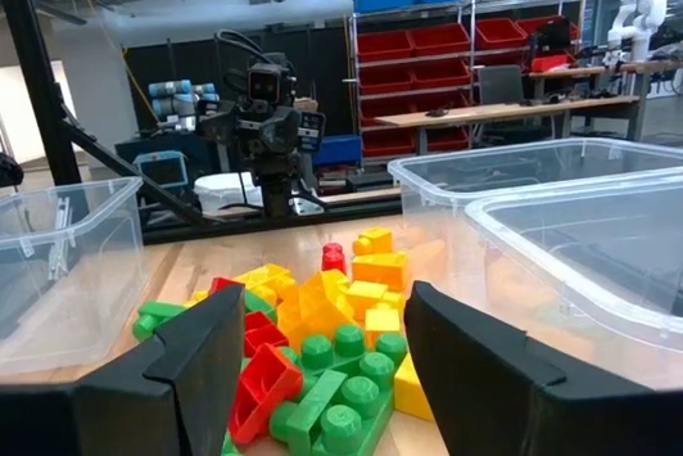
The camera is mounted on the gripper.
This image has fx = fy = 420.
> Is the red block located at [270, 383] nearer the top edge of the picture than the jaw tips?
No.
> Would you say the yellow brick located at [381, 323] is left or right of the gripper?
Right for the yellow brick located at [381, 323].
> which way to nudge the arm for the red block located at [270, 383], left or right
Hmm, left.
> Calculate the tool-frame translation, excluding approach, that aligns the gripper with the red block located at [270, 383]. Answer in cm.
To line the gripper up with the red block located at [270, 383] in its own frame, it should move 2.3 cm to the left and 15.8 cm down.
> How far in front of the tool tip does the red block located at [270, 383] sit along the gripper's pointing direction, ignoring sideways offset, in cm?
About 14.9 cm along the axis.
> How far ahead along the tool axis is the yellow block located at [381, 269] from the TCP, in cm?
Approximately 35.3 cm.
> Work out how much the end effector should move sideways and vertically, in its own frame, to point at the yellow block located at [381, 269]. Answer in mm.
Move the gripper 102 mm to the right and 166 mm down.
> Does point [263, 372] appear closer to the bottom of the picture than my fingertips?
Yes.
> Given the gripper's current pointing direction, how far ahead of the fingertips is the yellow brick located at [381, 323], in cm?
22.7 cm more.
